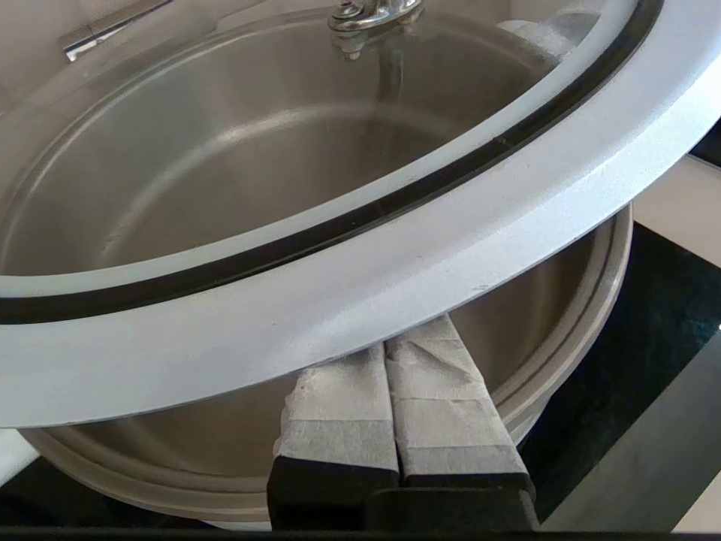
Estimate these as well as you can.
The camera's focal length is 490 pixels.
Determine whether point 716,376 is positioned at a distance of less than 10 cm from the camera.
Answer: no
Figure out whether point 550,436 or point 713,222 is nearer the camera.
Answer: point 550,436
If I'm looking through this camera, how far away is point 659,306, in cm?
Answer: 31.2
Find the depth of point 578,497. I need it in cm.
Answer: 25.0
